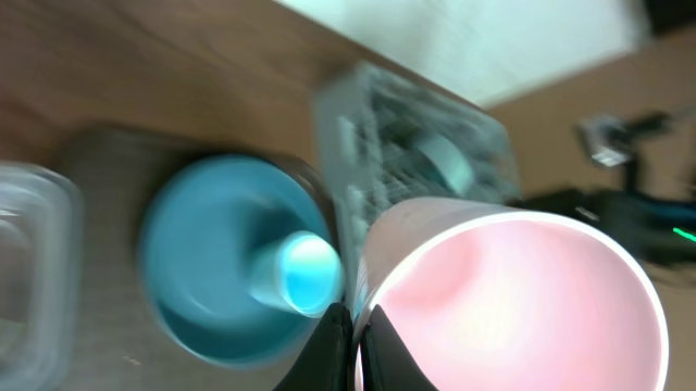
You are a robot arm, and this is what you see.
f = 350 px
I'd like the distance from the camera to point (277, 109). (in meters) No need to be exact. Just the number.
0.48

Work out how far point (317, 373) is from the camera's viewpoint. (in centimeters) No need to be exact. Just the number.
6

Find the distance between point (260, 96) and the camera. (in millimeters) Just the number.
464

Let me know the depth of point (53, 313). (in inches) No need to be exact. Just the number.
8

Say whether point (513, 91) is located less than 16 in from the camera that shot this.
no

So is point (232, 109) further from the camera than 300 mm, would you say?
yes

